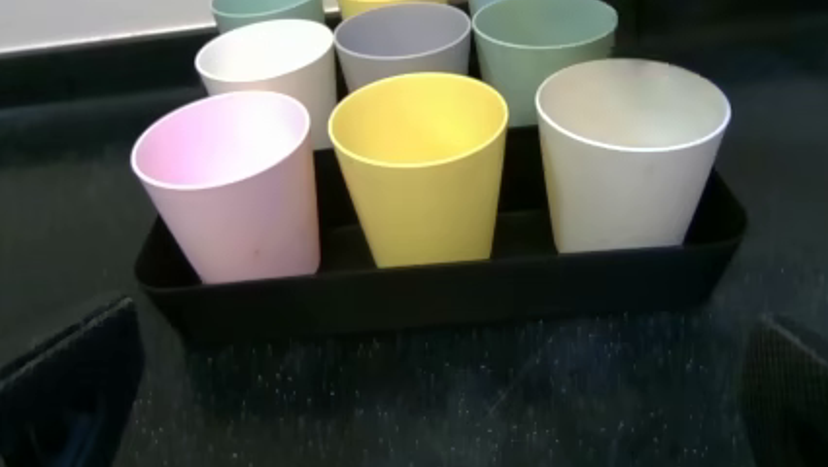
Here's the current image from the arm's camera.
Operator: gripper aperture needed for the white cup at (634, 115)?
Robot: Maybe 0.066 meters.
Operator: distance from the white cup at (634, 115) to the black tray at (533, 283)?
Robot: It comes to 0.087 meters.
